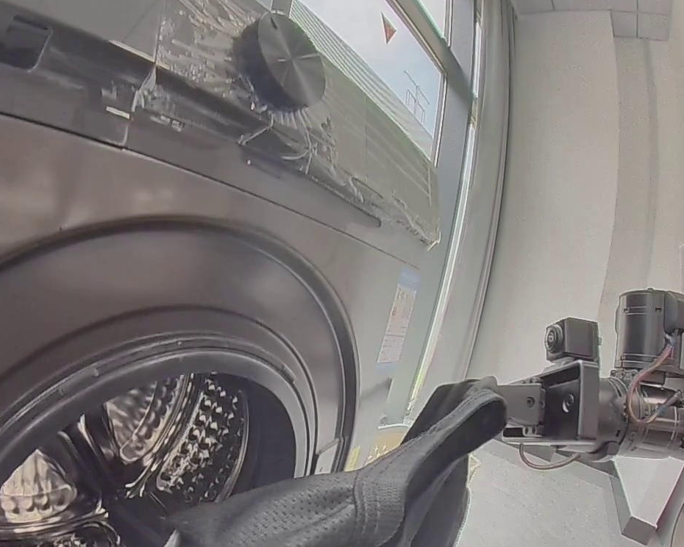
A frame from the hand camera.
the spot at x=61, y=138/the spot at x=506, y=124 farther from lens: the spot at x=506, y=124
the spot at x=488, y=228/the spot at x=335, y=74 farther from lens: the spot at x=488, y=228
the spot at x=556, y=232 camera range: 7.3 ft
distance the spot at x=506, y=124 to the spot at x=485, y=246: 2.5 ft
lens-to-spot at x=485, y=246 distance: 7.4 ft
3D distance between the spot at x=474, y=367 and the spot at x=61, y=138: 8.1 ft
camera-to-spot at x=474, y=367 distance: 7.6 ft
the spot at x=488, y=228 ↔ the spot at x=335, y=74 distance: 7.1 ft
